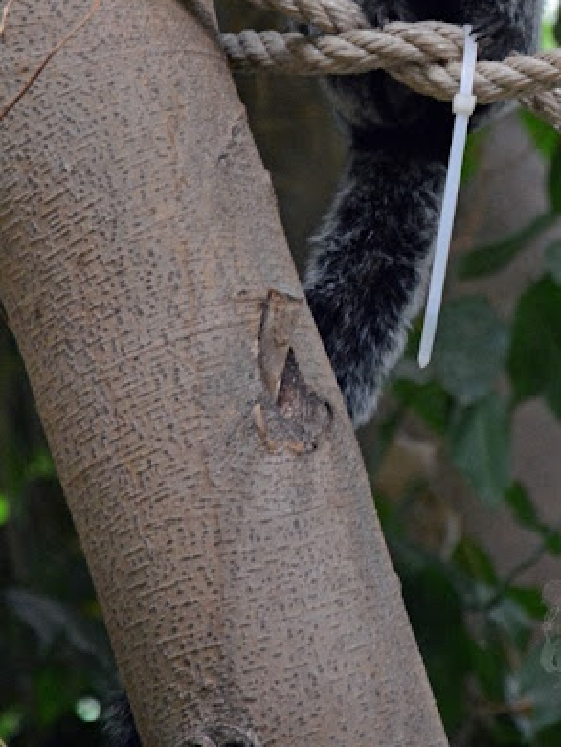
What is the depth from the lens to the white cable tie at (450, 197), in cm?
419.7
